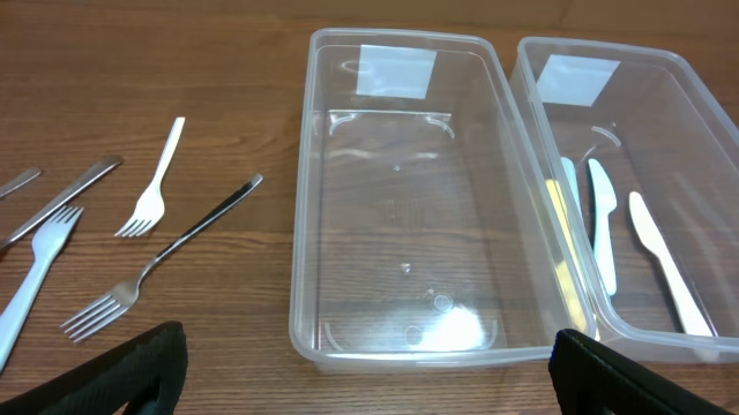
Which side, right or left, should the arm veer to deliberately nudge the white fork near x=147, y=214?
left

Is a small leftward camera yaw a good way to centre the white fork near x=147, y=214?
yes

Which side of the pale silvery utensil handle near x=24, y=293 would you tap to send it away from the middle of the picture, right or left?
right

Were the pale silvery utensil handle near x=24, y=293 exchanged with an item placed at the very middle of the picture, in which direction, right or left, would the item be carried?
left

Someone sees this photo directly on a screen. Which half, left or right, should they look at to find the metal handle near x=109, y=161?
left

